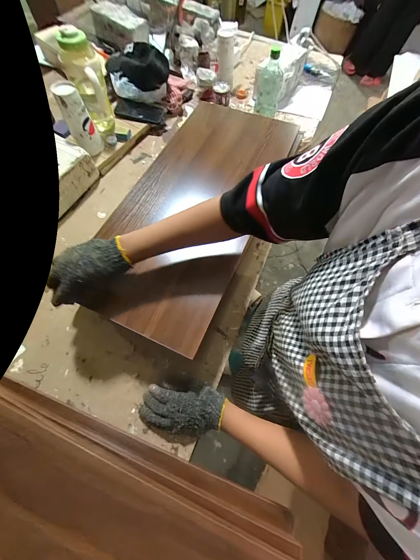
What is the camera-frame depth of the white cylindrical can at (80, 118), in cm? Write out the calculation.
Edge pixels: (58, 81), (95, 156)
Physical span parallel to the image plane: about 25.5 cm
Span in pixels = sqrt((95 - 58)^2 + (156 - 81)^2) = 84 px
Focal length: about 220 px
Depth = focal length * physical span / span in pixels = 220 * 25.5 / 84 = 66.8 cm
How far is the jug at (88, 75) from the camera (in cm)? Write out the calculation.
Edge pixels: (60, 26), (115, 135)
Physical span parallel to the image plane: about 38.8 cm
Span in pixels = sqrt((115 - 60)^2 + (135 - 26)^2) = 122 px
Depth = focal length * physical span / span in pixels = 220 * 38.8 / 122 = 70.0 cm
